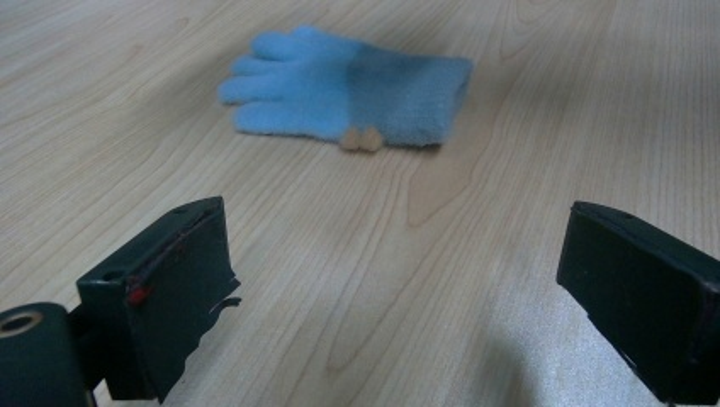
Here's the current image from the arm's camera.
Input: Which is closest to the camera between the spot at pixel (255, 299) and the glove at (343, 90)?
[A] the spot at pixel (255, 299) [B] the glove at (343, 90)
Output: A
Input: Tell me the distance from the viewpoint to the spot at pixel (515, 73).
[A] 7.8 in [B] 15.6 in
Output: A
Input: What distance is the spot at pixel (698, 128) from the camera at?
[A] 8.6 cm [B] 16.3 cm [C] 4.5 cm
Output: B
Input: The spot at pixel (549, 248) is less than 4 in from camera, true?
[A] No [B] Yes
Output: A
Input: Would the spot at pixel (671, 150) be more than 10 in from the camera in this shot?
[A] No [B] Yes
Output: A
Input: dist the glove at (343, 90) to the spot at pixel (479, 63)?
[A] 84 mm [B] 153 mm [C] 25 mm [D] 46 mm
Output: A
